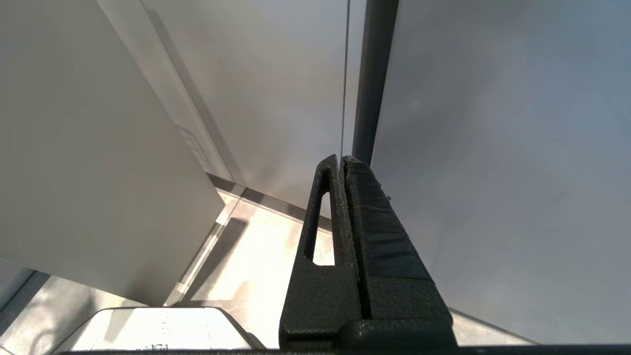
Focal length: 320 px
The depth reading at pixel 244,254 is 89.3 cm.
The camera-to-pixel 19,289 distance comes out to 83.4 cm.
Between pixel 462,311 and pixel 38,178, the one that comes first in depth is pixel 38,178.
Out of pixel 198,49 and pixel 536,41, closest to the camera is pixel 536,41.
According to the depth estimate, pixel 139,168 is 54.7 cm from the camera.
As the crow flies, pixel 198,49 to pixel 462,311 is 75.1 cm.
